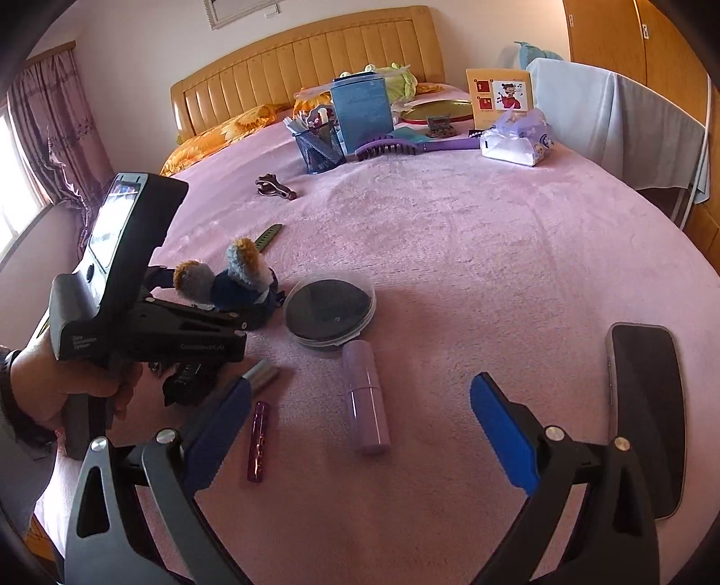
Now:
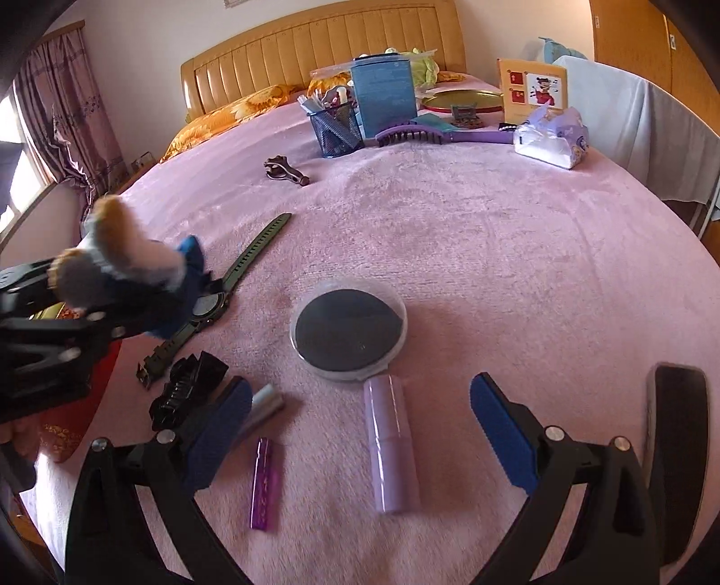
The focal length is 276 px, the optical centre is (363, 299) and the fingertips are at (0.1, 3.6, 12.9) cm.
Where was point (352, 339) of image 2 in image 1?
[331, 316]
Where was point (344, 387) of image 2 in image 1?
[327, 356]
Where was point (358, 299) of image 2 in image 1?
[337, 286]
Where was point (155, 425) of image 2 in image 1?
[167, 399]
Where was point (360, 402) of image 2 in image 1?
[339, 366]
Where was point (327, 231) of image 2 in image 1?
[313, 237]
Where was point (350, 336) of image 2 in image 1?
[330, 314]
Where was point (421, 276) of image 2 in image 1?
[391, 266]
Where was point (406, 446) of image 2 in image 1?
[375, 394]
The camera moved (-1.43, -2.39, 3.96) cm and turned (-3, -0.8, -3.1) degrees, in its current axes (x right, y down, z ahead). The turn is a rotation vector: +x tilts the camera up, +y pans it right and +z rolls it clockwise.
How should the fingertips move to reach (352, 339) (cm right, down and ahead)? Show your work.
Same point in image 1: (331, 316)
Lens distortion: small
Without the rotation = (331, 316) rotated by (3, 0.8, 3.1) degrees = (334, 300)
Parallax in y = 300 − 339 = -39 px
Pixels from centre = 300 − 299 = 1 px
Depth = (focal length × move down − pixels from centre × move ahead) / parallax = (276 × (-2.39) − 1 × 3.96) / (-39) = (-659.64 − 3.96) / (-39) = -663.6 / (-39) = 17.0 cm
Right of the camera = (x − centre x) × depth / focal length = (352 − 363) × 17.0 / 276 = -0.7 cm
Down from the camera = (y − centre y) × depth / focal length = (339 − 299) × 17.0 / 276 = 2.5 cm
Offset = (right, down, depth) − fingertips = (-0.7, 2.5, 17.0) − (0.1, 3.6, 12.9) = (-0.8, -1.1, 4.1) cm
Would closing now pinch that exact spot? no
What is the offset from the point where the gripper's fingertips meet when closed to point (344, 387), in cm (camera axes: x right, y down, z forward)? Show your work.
Same point in image 1: (327, 356)
Lens distortion: small
Without the rotation = (327, 356) rotated by (3, 0.8, 3.1) degrees = (329, 339)
Parallax in y = 339 − 387 = -48 px
Pixels from centre = 339 − 299 = 40 px
Depth = (focal length × move down − pixels from centre × move ahead) / parallax = (276 × (-2.39) − 40 × 3.96) / (-48) = (-659.64 − 158.4) / (-48) = -818.04 / (-48) = 17.0 cm
Right of the camera ≈ -1.2 cm
Down from the camera ≈ 5.6 cm
Offset = (right, down, depth) − fingertips = (-1.2, 5.6, 17.0) − (0.1, 3.6, 12.9) = (-1.3, 2.0, 4.1) cm
Would closing now pinch that exact spot? no
